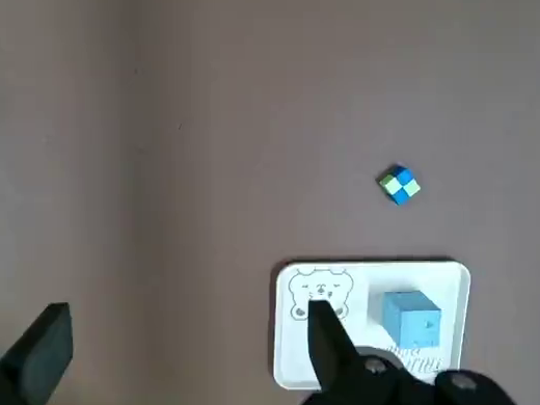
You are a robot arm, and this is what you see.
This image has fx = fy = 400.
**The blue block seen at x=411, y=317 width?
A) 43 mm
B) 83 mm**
B) 83 mm

